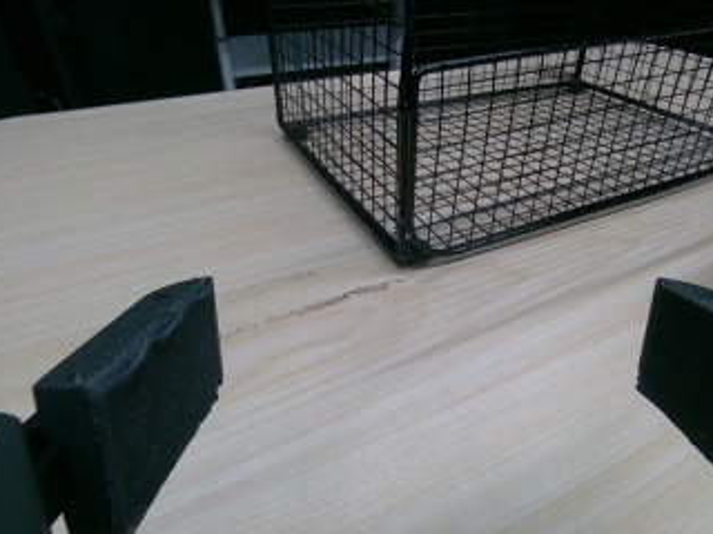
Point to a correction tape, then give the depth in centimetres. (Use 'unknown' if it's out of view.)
unknown
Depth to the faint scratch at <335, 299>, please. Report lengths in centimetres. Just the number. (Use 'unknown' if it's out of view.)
23.0
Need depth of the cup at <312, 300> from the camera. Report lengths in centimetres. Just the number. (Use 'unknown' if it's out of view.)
unknown
